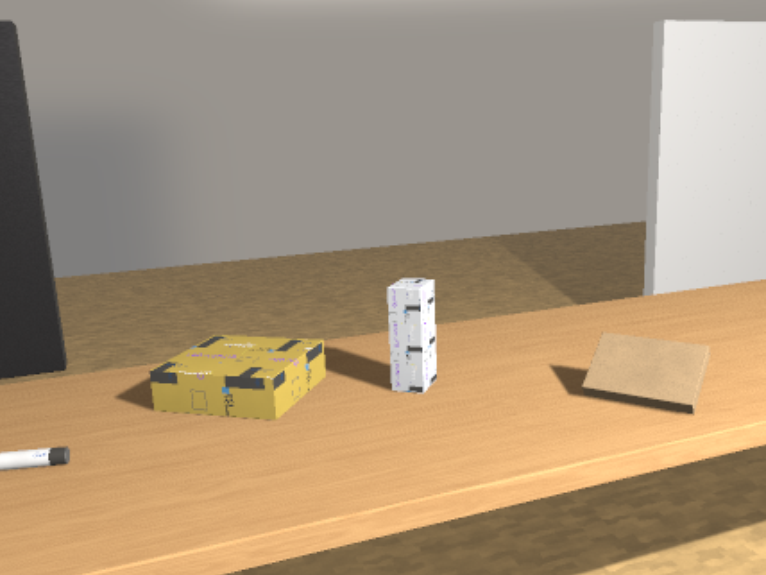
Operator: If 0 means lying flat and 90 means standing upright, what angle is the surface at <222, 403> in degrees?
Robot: Approximately 90°.
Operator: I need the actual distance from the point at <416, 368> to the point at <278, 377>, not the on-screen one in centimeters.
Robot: Approximately 17.3 cm.
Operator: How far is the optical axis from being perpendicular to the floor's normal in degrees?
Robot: Approximately 13°.
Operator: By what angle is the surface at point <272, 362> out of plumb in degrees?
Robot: Approximately 89°.
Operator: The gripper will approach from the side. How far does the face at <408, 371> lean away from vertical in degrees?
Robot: Approximately 0°.
